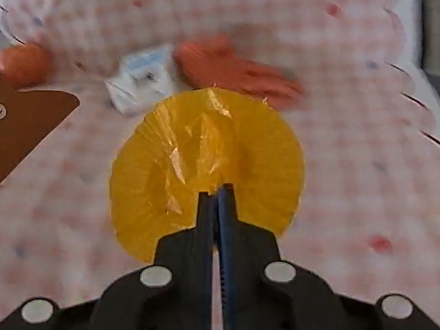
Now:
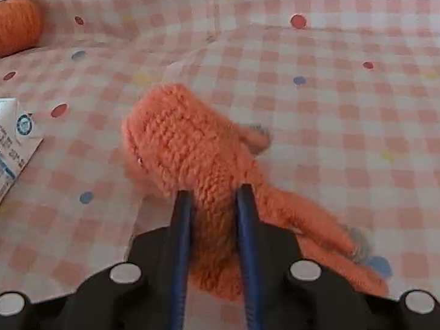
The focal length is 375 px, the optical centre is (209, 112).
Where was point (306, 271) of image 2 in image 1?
on the gripper
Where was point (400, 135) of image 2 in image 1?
[312, 138]
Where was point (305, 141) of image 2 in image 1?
hidden
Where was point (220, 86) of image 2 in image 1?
hidden
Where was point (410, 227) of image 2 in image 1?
[311, 195]
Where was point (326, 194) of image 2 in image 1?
hidden
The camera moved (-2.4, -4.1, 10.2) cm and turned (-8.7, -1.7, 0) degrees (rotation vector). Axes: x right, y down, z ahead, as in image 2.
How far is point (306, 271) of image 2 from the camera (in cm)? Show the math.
In image 1: it moves with the camera, so can't triangulate
Depth by eye ≈ 7.8 cm
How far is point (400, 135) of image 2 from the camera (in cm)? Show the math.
In image 1: (312, 138)
Lens distortion: too large to triangulate
Depth by eye ≈ 22.7 cm
